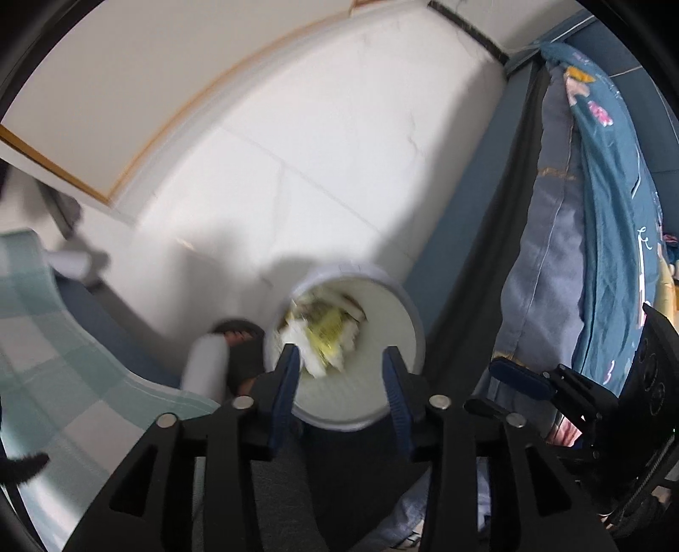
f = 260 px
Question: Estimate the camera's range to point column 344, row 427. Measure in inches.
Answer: The distance from the camera to point column 344, row 427 is 11.0 in.

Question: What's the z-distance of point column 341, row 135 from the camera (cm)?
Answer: Along the camera's viewing axis, point column 341, row 135 is 54.2 cm out.

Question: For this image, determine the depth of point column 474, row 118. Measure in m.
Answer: Point column 474, row 118 has a depth from the camera of 0.662 m.

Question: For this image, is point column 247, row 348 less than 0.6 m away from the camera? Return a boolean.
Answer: True

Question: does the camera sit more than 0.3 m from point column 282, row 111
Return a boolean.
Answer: True

